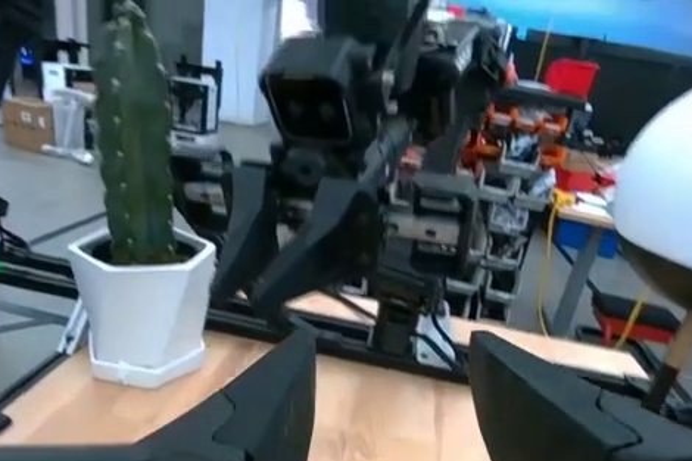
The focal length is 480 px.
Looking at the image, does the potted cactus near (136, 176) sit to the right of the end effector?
no

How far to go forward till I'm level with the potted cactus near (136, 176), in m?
0.350m

